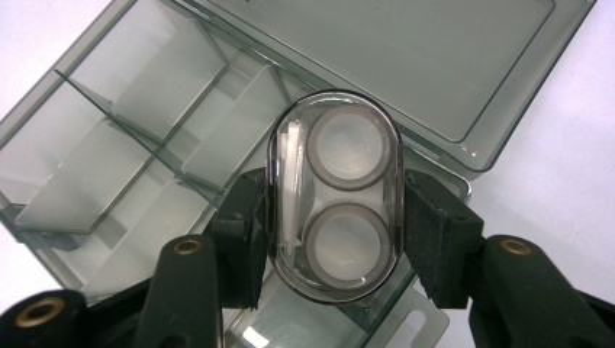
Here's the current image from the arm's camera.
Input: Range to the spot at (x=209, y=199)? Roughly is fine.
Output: Around 16 cm.
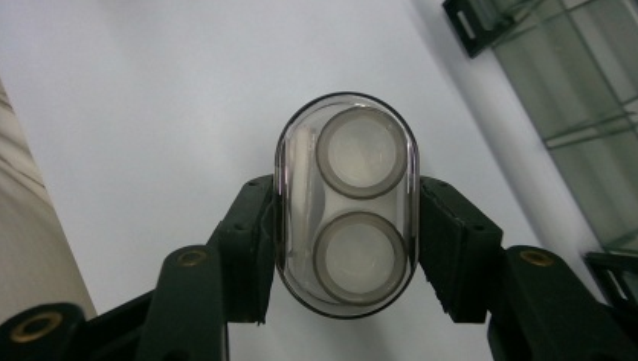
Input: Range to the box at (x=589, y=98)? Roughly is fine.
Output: Around 11 cm.
